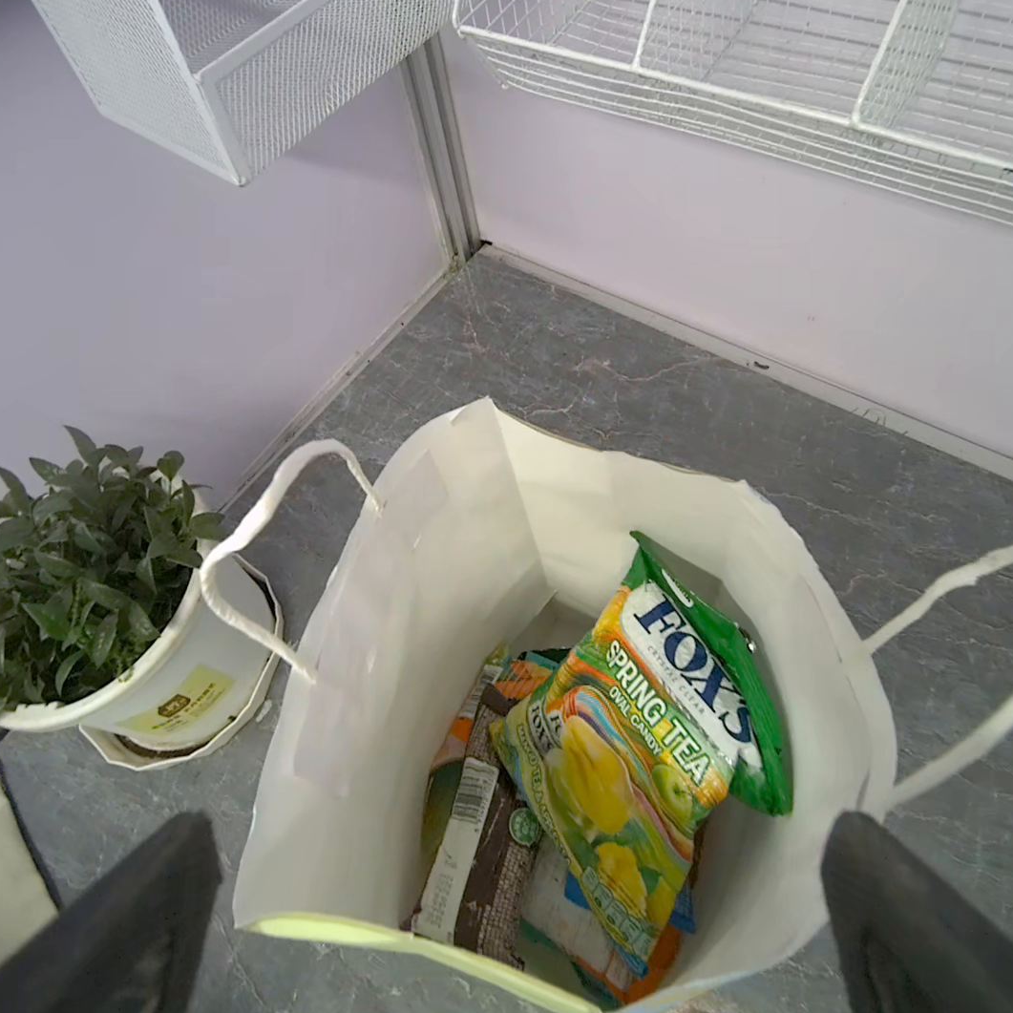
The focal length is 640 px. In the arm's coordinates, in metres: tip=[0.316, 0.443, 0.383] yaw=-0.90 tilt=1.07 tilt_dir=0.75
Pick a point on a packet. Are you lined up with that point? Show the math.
Packet: pixel (643, 736)
Where the gripper would land if it went straight down: (592, 922)
Gap right in the image ≈ 0.032 m
Gap up in the image ≈ 0.065 m
Image right, in the arm's axes = (cos(yaw), sin(yaw)) = (cos(-0.90), sin(-0.90)) = (0.622, -0.783)
Image up, in the arm's axes = (-sin(yaw), cos(yaw)) = (0.783, 0.622)
Move = gap right * image right + gap up * image up = 0.032 * (0.622, -0.783) + 0.065 * (0.783, 0.622) = (0.071, 0.015) m
Target = tip + move = (0.316, 0.443) + (0.071, 0.015) = (0.387, 0.458) m
Distance to move = sqrt(0.071^2 + 0.015^2) = 0.073 m
Lined up (within 0.02 m)? 0.073 >= 0.02, so no
